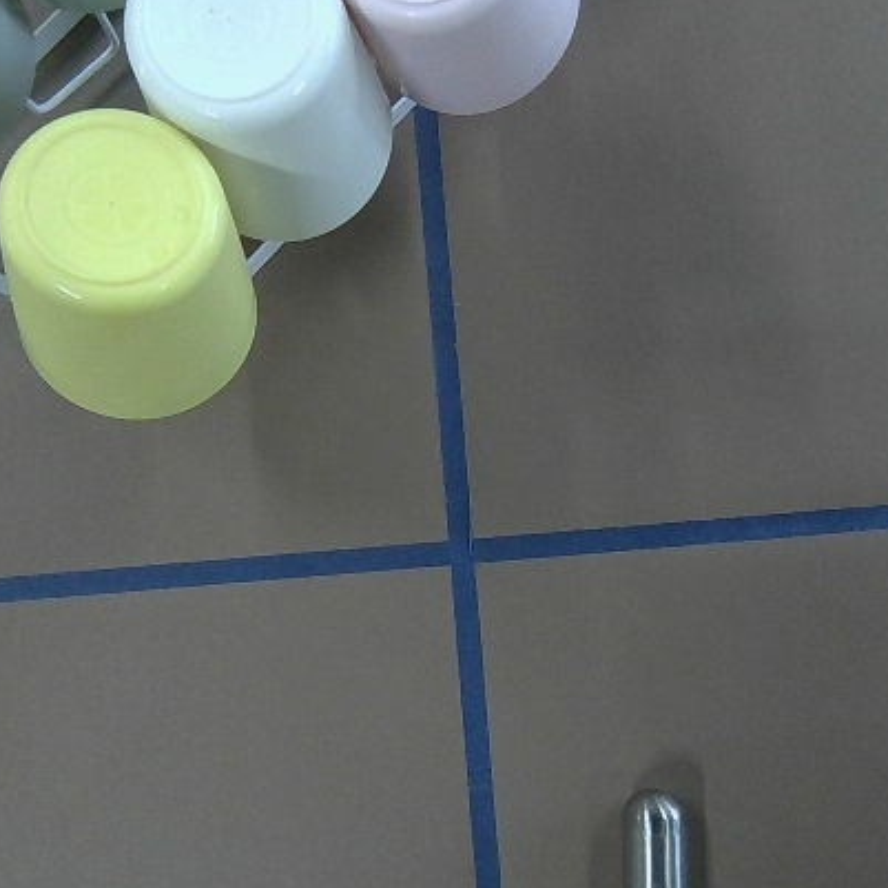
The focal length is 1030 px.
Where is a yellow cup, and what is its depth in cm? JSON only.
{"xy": [122, 251], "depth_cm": 26.5}
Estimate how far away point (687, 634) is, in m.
0.410
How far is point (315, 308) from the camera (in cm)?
41.8
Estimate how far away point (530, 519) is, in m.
0.413
